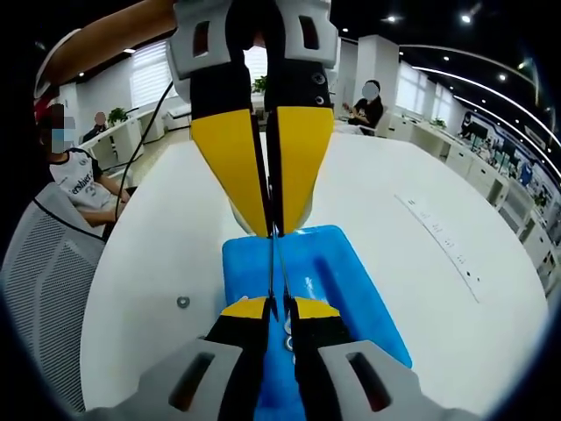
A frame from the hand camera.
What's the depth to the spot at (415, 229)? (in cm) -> 26.8 cm.
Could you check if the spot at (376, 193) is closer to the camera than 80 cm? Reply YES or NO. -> YES.
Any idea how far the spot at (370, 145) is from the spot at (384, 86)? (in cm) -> 396.9 cm.
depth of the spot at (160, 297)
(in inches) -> 6.4 in.
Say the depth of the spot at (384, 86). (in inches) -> 115.4 in.
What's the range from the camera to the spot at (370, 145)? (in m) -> 0.619 m.
